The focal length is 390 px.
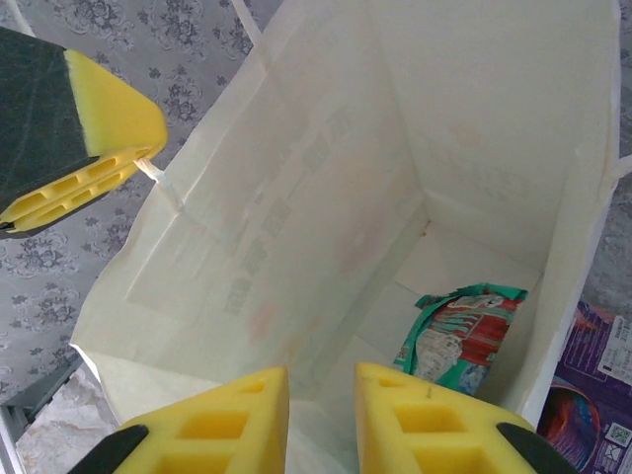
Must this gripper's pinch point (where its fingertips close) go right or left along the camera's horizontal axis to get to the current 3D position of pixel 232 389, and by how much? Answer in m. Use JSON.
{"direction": "left", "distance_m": 0.018}

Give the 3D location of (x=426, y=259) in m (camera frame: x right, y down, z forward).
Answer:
(0.105, 0.021, 0.371)

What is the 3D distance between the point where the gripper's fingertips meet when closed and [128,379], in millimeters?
87

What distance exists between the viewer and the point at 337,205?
0.255m

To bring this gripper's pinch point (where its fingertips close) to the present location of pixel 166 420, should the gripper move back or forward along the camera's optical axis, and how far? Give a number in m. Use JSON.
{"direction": "back", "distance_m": 0.028}

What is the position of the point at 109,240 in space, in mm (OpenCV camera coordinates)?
(-260, 4, 479)

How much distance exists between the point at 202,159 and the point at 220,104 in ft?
0.087

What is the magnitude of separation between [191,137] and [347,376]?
0.263m

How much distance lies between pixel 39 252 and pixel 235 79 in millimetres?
385

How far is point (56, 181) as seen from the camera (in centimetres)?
11.6

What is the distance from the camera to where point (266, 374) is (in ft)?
0.276

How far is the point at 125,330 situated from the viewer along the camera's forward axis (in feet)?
0.480

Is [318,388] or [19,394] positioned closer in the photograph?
[318,388]

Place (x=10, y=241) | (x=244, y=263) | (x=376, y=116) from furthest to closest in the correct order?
(x=10, y=241)
(x=376, y=116)
(x=244, y=263)

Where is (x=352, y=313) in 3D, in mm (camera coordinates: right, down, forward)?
(31, 68, 343)

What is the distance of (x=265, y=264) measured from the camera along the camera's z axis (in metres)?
0.218

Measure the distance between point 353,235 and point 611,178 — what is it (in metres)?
0.171

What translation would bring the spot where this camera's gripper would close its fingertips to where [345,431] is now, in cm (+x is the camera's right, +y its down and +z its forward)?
(2.2, 12.7, 22.8)

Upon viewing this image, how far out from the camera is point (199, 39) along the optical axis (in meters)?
0.440

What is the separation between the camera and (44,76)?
4.54 inches

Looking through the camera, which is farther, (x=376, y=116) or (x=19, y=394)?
(x=19, y=394)

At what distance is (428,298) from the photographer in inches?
13.80

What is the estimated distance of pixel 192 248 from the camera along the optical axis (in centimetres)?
16.8

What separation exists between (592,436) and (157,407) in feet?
0.889

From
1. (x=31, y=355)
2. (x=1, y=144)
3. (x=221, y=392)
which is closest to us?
(x=221, y=392)

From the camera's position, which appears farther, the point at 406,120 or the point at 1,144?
the point at 406,120

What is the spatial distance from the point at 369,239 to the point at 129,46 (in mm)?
317
